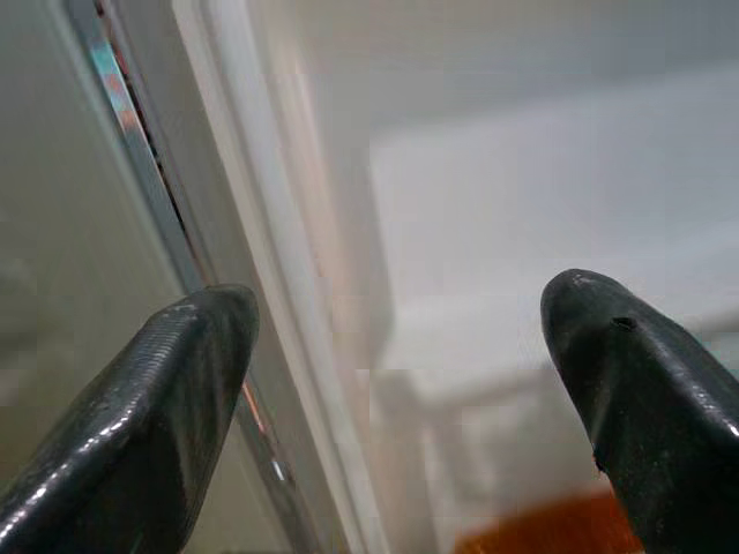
Query: In terms of distance to the camera, which is greater: the surface at (310,118) or the surface at (112,466)?
Result: The surface at (310,118)
Query: Which of the two, the surface at (433,306) or the surface at (236,336), is further from the camera?
Result: The surface at (433,306)
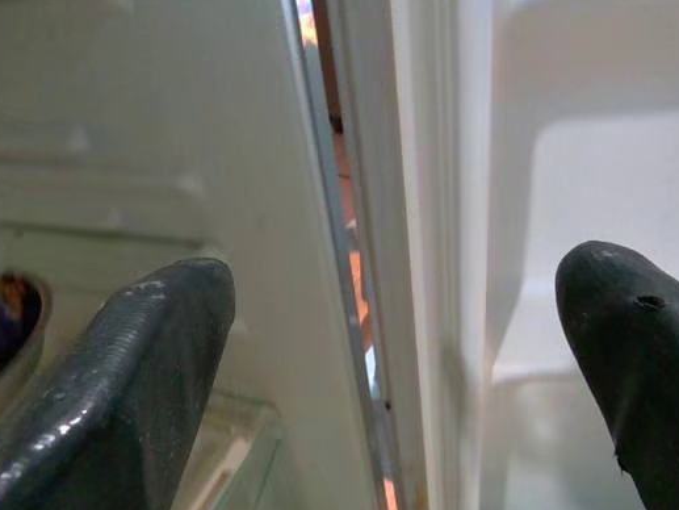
Query: In terms of distance to the camera, which is greater: the surface at (473,13) or the surface at (507,295)?
Result: The surface at (507,295)
Query: Which of the two, the surface at (451,3) or the surface at (8,291), is further from the camera?
Result: The surface at (8,291)
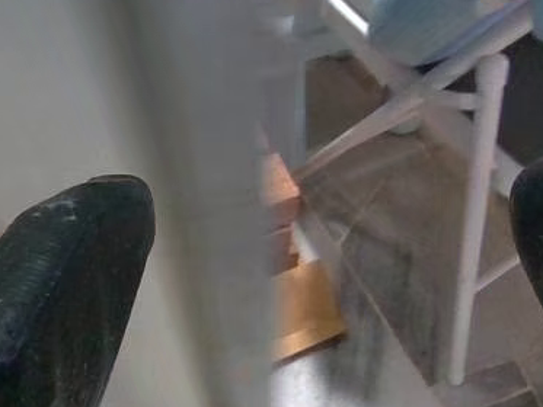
Query: In terms of distance to the camera, which is greater: the surface at (325,393) or the surface at (475,71)?
Result: The surface at (325,393)
Query: Which of the two, the surface at (374,63) or the surface at (123,198), is further from the camera?
Result: The surface at (374,63)
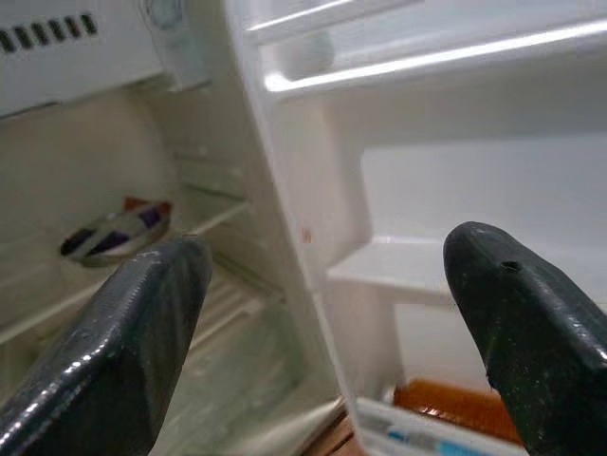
Query: In terms of distance to the camera, which is greater: the surface at (179,412) or the surface at (138,350)?
Result: The surface at (179,412)
Query: Which of the two, the surface at (141,264) or the surface at (308,63), is further from the camera?
Result: The surface at (308,63)
